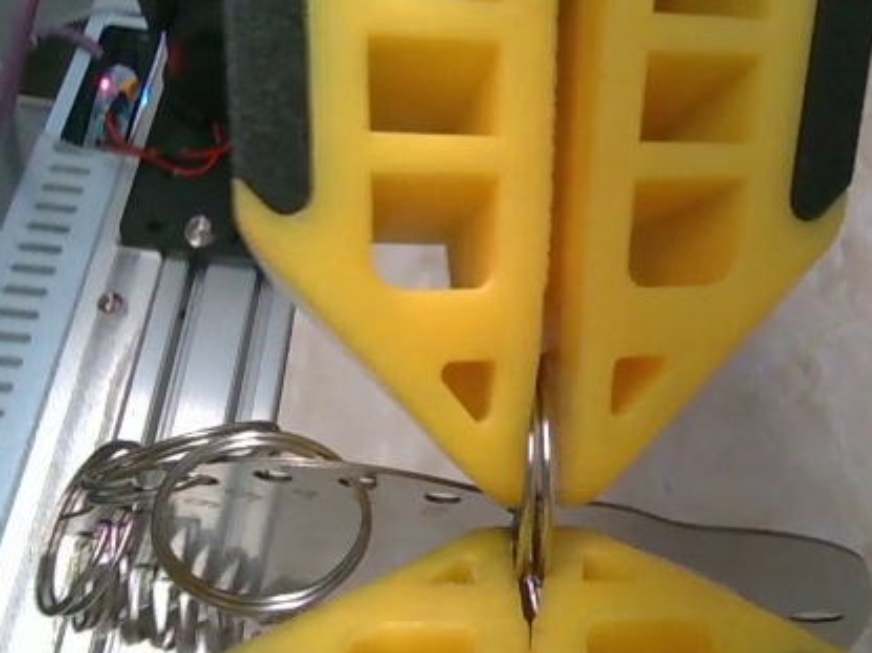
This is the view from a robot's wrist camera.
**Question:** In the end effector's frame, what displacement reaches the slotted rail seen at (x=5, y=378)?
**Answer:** left by 8.2 in, then down by 4.4 in, then forward by 8.1 in

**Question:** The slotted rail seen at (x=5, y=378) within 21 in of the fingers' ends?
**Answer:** yes

